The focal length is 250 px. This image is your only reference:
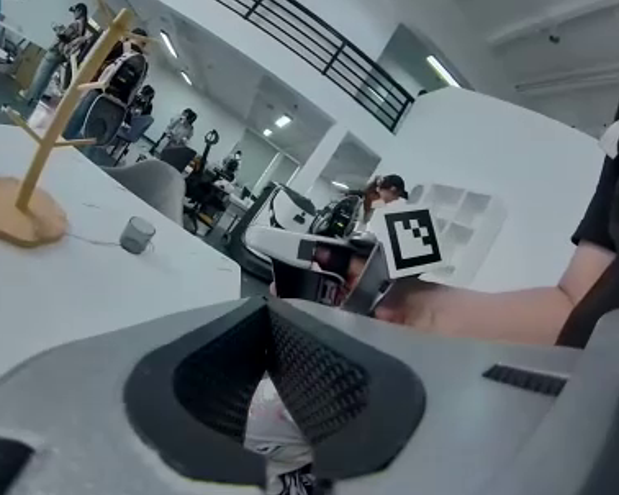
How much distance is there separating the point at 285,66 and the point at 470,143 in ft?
8.97

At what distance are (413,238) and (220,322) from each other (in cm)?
19.0

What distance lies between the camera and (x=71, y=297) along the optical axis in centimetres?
23.1

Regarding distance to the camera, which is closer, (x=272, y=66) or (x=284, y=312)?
(x=284, y=312)

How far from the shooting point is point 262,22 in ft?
8.68

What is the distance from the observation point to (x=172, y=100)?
3.65 metres

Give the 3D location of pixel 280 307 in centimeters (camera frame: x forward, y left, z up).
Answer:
(10.7, 1.2, -2.5)

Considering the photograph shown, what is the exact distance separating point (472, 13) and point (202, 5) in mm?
4432

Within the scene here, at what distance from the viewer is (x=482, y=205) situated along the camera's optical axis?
1979 mm

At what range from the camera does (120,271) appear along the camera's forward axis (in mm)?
340

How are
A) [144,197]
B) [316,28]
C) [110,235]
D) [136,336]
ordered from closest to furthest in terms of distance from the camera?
[136,336] → [110,235] → [144,197] → [316,28]

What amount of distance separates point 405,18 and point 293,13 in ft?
6.47

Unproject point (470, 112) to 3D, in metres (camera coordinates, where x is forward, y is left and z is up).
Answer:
(2.545, -2.069, 1.508)

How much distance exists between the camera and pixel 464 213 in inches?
81.98

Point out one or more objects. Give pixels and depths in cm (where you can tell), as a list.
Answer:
- cup (136, 238): 39.2 cm
- mug tree (18, 215)

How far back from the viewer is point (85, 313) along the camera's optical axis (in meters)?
0.24

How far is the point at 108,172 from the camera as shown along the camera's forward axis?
865 mm

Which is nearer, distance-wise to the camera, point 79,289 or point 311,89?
point 79,289
